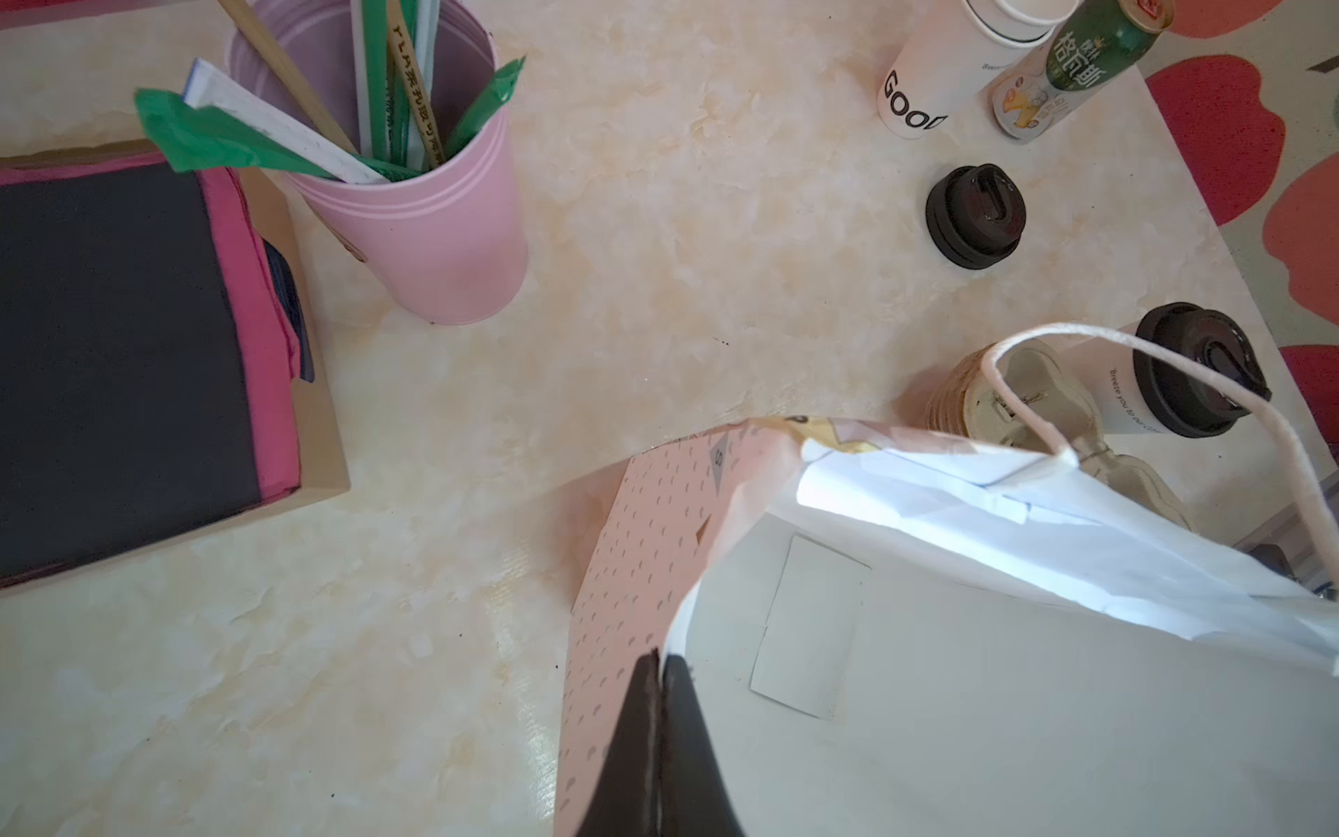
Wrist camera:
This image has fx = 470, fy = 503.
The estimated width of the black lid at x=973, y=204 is nine centimetres.
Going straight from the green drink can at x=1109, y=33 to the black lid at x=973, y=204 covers fourteen centimetres.
